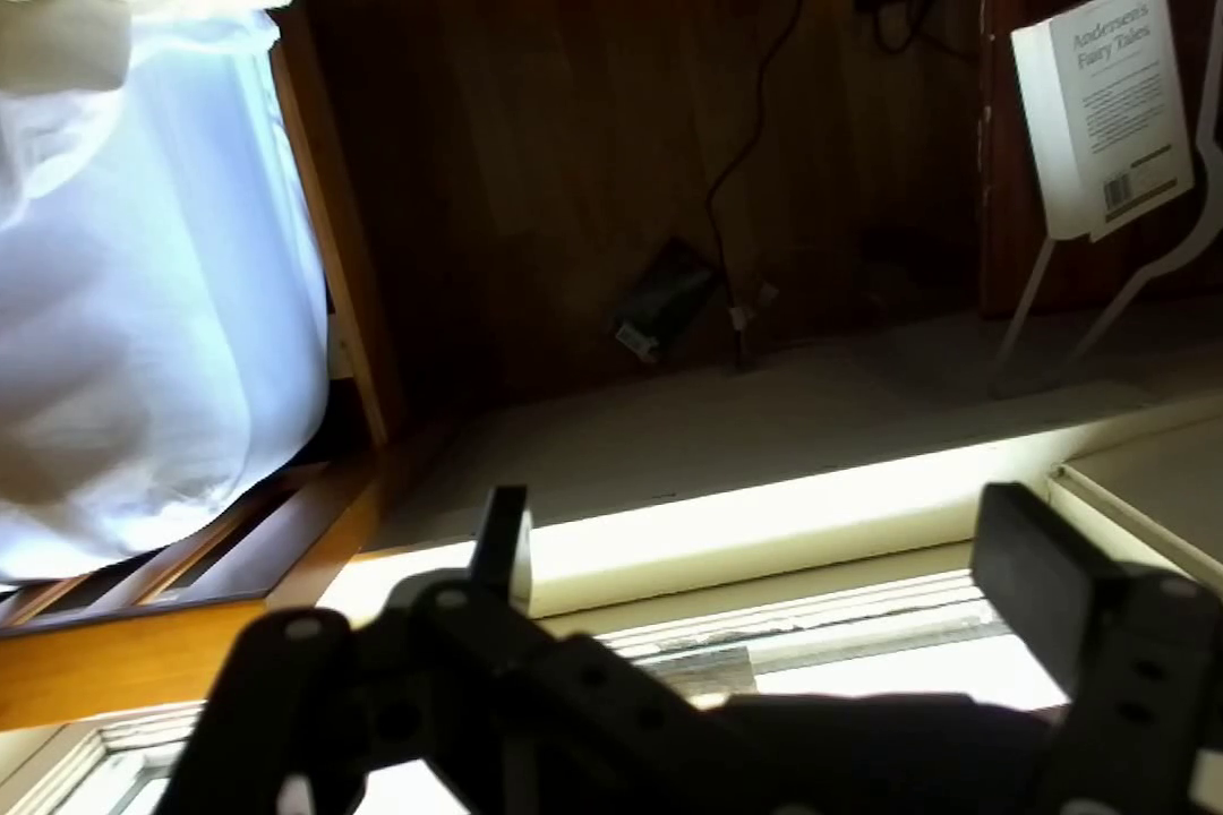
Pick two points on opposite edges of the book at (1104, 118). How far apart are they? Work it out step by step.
Actual size ≈ 13.6 cm
Endpoints: (1030, 132), (1183, 104)
Apparent size = √((1183 − 1030)² + (132 − 104)²) = 156 px
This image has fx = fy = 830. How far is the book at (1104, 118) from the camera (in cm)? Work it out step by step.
Distance = focal length × actual size / apparent size = 830 × 13.6 / 156 = 72.4 cm
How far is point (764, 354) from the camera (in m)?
1.28
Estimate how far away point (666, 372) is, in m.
1.33
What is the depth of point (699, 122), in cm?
123.6
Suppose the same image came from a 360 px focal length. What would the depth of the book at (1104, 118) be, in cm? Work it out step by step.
Distance = focal length × actual size / apparent size = 360 × 13.6 / 156 = 31.4 cm
